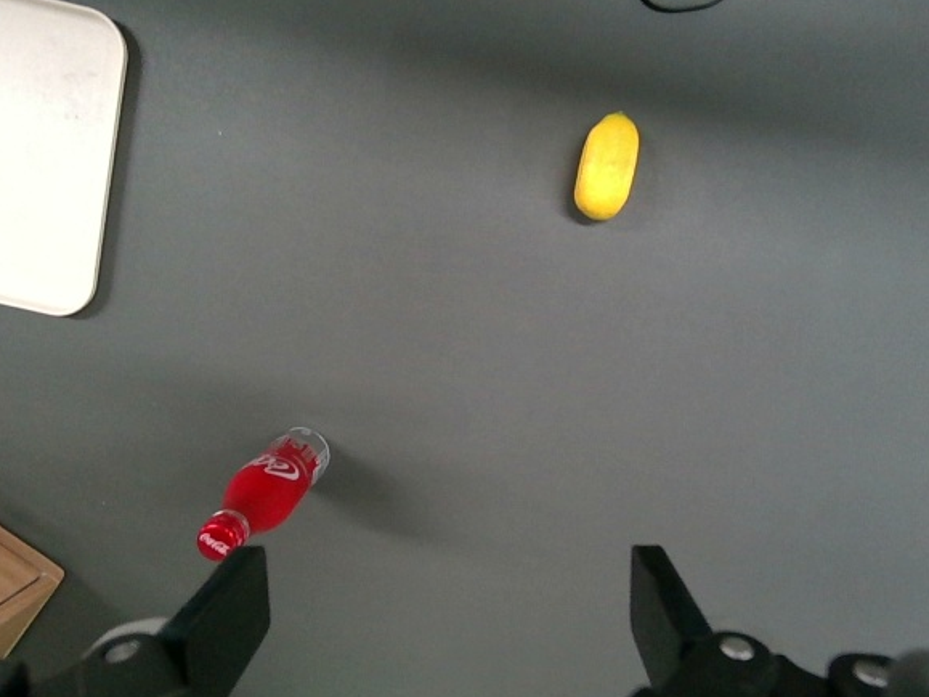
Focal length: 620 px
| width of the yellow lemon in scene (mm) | 48 |
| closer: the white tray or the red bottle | red bottle |
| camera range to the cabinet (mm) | 549 |
